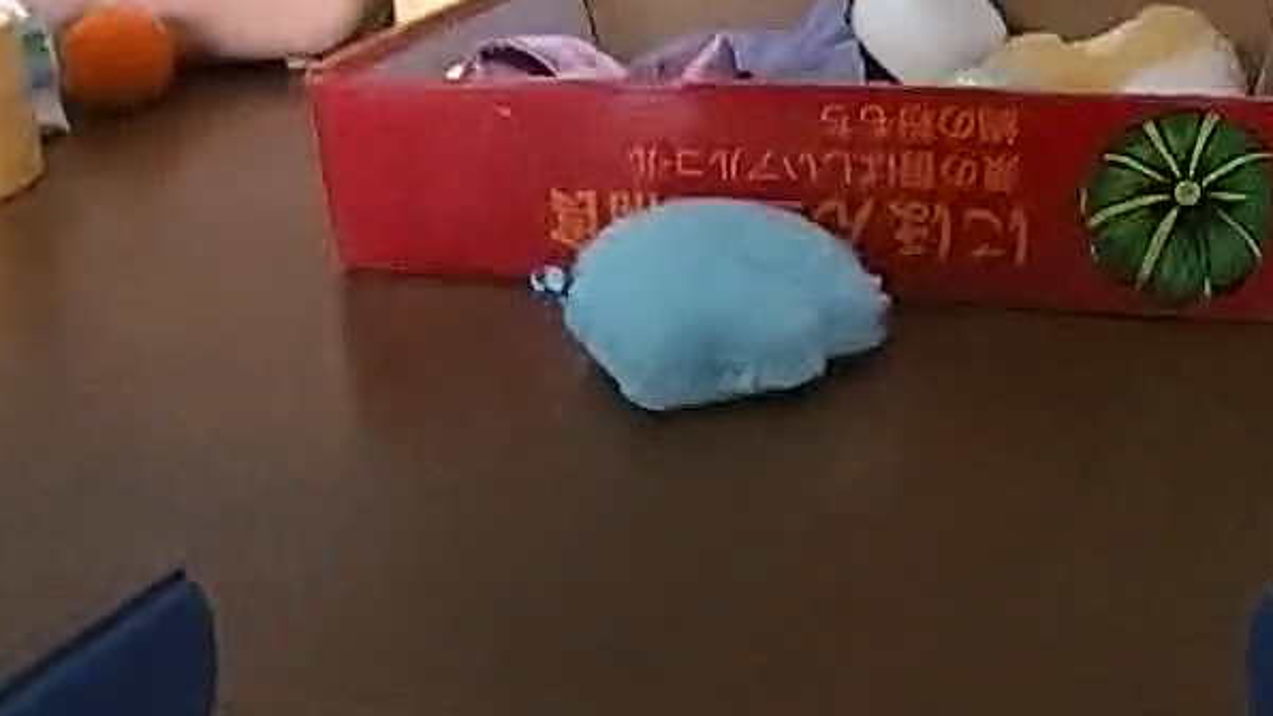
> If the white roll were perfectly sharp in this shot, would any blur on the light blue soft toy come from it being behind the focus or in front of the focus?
in front of the focus
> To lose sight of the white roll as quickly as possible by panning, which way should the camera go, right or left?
left
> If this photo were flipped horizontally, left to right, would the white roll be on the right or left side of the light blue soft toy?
left
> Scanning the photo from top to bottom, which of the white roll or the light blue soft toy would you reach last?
the light blue soft toy
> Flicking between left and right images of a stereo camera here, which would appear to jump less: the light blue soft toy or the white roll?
the white roll
